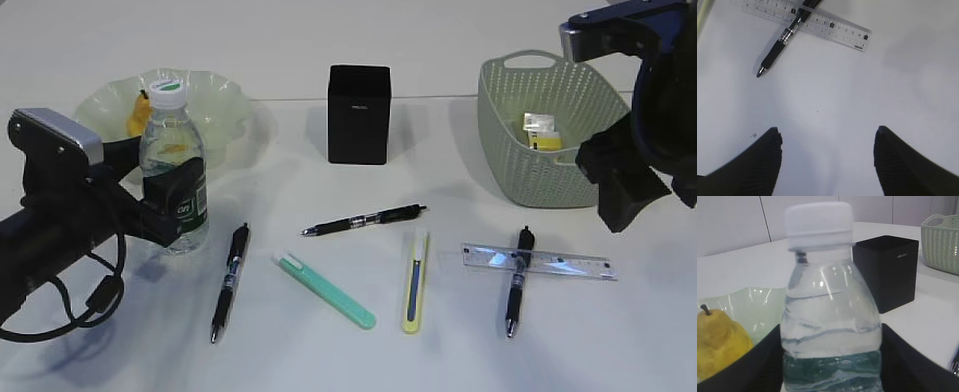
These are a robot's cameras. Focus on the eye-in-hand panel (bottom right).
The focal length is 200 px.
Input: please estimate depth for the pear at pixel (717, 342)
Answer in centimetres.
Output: 21.1 centimetres
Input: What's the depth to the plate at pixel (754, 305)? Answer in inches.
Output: 12.6 inches
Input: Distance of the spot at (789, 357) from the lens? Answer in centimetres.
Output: 10.1 centimetres
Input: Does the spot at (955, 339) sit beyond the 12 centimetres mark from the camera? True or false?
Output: True
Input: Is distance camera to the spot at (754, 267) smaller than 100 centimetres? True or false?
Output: True
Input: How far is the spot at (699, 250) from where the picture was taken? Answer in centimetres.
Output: 72.8 centimetres
